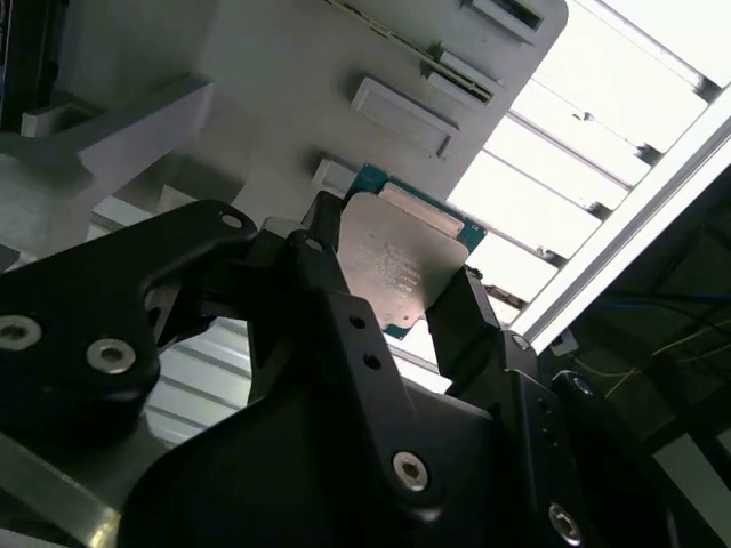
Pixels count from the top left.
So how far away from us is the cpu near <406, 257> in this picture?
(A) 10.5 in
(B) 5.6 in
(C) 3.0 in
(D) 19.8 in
(B) 5.6 in
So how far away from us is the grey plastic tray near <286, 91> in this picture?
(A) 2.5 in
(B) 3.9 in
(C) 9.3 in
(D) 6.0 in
(C) 9.3 in
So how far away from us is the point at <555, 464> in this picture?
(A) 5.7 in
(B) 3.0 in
(B) 3.0 in
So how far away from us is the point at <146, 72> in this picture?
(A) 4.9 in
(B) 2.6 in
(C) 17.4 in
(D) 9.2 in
(D) 9.2 in
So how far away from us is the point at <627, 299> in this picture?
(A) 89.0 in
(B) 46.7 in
(B) 46.7 in
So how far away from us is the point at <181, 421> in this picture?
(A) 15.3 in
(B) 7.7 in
(A) 15.3 in
